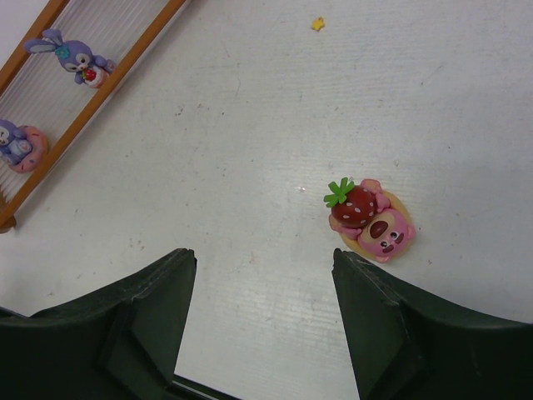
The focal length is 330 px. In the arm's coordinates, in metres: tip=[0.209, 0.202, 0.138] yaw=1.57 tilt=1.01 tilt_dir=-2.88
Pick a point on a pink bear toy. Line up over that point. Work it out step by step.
Pink bear toy: pixel (375, 222)
Going straight down, the gripper lands at: (323, 234)
Error right in the image ~ 0.044 m
Error up in the image ~ 0.010 m
Image right, in the arm's axes = (cos(yaw), sin(yaw)) = (cos(1.57), sin(1.57)) = (0.001, 1.000)
Image up, in the arm's axes = (-sin(yaw), cos(yaw)) = (-1.000, 0.001)
Move = error right * image right + error up * image up = 0.044 * (0.001, 1.000) + 0.010 * (-1.000, 0.001) = (-0.010, 0.044) m
Goal = tip + move = (0.209, 0.202) + (-0.010, 0.044) = (0.199, 0.246) m
Distance to move = sqrt((-0.010)**2 + 0.044**2) = 0.045 m
Lined up to begin with (within 0.02 m)? 0.045 >= 0.02, so no
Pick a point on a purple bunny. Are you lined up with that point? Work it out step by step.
Purple bunny: pixel (71, 57)
Going straight down, the gripper lands at: (323, 234)
Error right in the image ~ -0.266 m
Error up in the image ~ 0.191 m
Image right, in the arm's axes = (cos(yaw), sin(yaw)) = (cos(1.57), sin(1.57)) = (0.001, 1.000)
Image up, in the arm's axes = (-sin(yaw), cos(yaw)) = (-1.000, 0.001)
Move = error right * image right + error up * image up = -0.266 * (0.001, 1.000) + 0.191 * (-1.000, 0.001) = (-0.191, -0.266) m
Goal = tip + move = (0.209, 0.202) + (-0.191, -0.266) = (0.018, -0.064) m
Distance to move = sqrt((-0.191)**2 + (-0.266)**2) = 0.327 m
Lined up (within 0.02 m)? 0.327 >= 0.02, so no
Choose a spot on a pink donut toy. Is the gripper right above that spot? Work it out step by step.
Pink donut toy: pixel (38, 142)
Going straight down, the gripper lands at: (323, 234)
Error right in the image ~ -0.354 m
Error up in the image ~ 0.113 m
Image right, in the arm's axes = (cos(yaw), sin(yaw)) = (cos(1.57), sin(1.57)) = (0.001, 1.000)
Image up, in the arm's axes = (-sin(yaw), cos(yaw)) = (-1.000, 0.001)
Move = error right * image right + error up * image up = -0.354 * (0.001, 1.000) + 0.113 * (-1.000, 0.001) = (-0.113, -0.354) m
Goal = tip + move = (0.209, 0.202) + (-0.113, -0.354) = (0.096, -0.152) m
Distance to move = sqrt((-0.113)**2 + (-0.354)**2) = 0.372 m
Lined up (within 0.02 m)? 0.372 >= 0.02, so no
